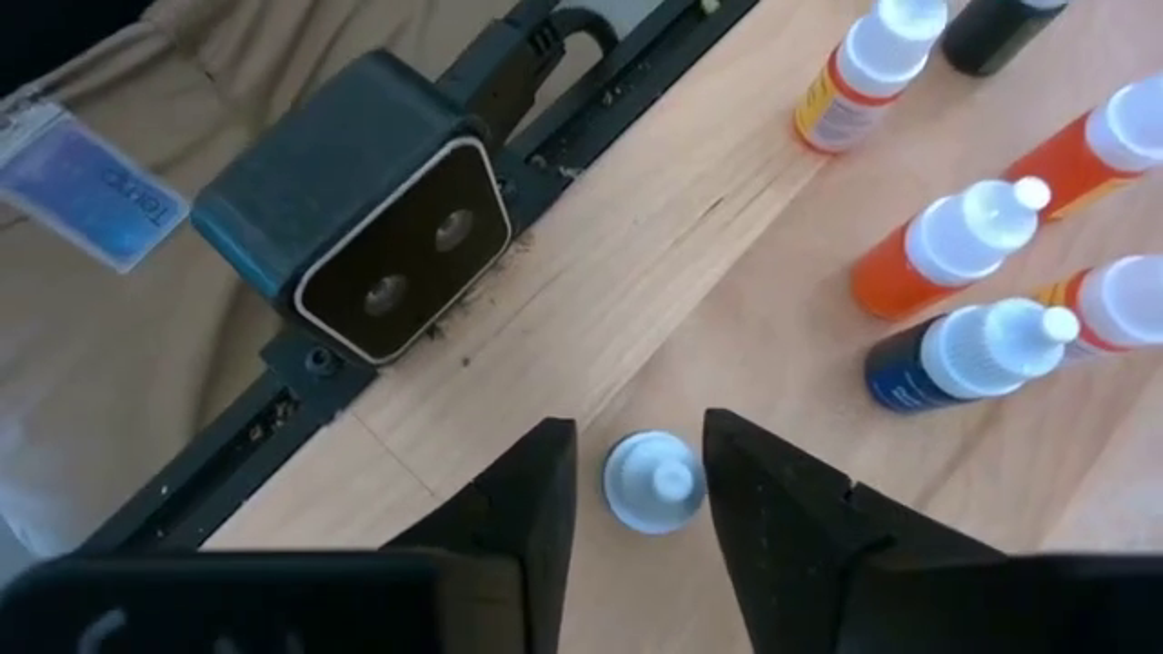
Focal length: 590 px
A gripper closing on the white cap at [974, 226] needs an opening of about 15 mm.
